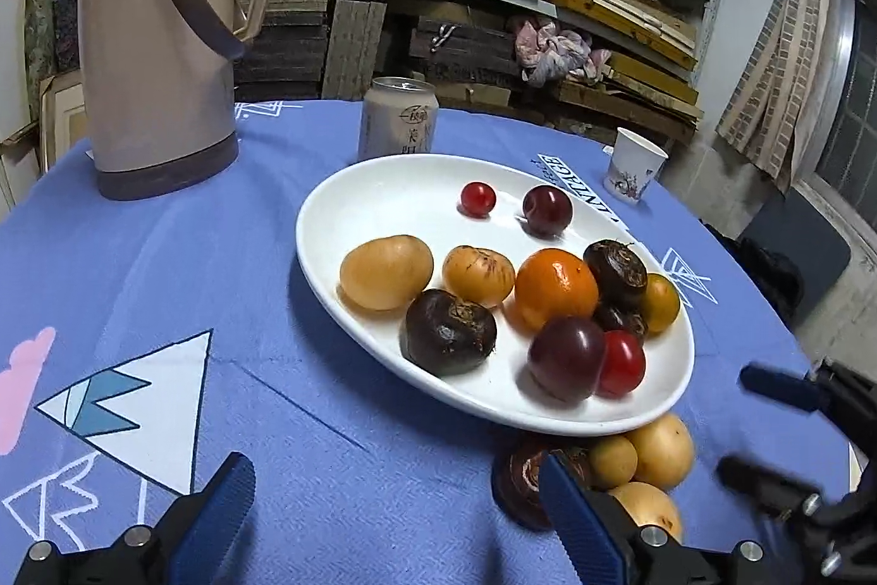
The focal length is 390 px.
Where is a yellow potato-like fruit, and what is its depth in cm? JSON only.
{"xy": [383, 274], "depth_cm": 17.2}
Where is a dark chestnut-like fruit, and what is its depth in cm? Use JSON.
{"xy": [450, 334], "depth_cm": 16.8}
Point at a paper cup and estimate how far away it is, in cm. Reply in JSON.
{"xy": [636, 160], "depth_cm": 36.3}
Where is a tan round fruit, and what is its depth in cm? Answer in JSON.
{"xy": [664, 445], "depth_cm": 14.8}
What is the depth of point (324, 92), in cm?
106.7
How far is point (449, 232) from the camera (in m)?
0.266
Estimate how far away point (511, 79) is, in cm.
106.7
